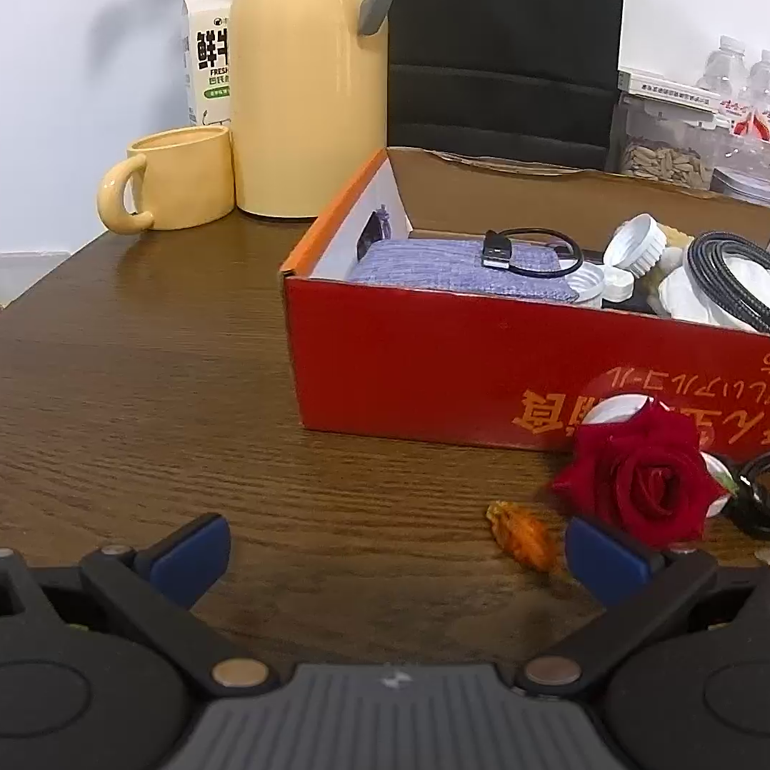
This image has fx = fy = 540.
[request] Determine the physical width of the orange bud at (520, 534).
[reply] Approx. 1.6 centimetres.
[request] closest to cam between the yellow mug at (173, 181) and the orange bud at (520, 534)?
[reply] The orange bud.
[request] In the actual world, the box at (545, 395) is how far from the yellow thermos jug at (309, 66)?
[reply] Approx. 32.9 centimetres.
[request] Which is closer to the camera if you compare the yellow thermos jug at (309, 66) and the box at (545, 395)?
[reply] The box.
